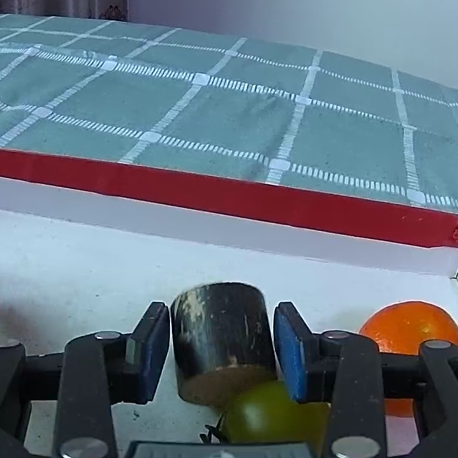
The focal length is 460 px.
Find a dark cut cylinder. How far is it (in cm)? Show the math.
Position in the image: (220, 325)
Edge pixels: (216, 283), (229, 401)
Apparent size = √((229 - 216)² + (401 - 283)²) = 119 px
Actual size ≈ 3.5 cm
Distance from the camera = focal length · actual size / apparent size = 460 · 3.5 / 119 = 13.5 cm
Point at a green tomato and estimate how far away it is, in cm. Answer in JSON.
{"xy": [261, 414], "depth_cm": 11.8}
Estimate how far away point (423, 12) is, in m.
0.854
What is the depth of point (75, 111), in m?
0.331
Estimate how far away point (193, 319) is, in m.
0.129
